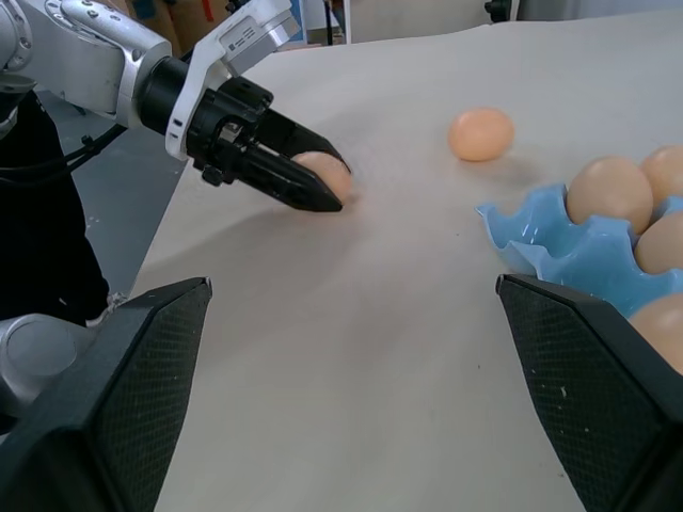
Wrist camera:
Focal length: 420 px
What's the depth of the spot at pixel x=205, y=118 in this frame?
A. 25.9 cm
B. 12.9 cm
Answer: A
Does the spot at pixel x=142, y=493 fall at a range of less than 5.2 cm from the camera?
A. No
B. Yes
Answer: A
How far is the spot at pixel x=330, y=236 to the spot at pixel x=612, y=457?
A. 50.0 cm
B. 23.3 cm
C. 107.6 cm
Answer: B
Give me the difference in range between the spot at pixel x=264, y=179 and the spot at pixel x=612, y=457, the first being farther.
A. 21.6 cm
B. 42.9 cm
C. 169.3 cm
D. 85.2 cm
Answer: A
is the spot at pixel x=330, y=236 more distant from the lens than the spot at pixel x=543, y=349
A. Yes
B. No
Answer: A
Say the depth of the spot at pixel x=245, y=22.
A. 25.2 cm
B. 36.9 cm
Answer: A
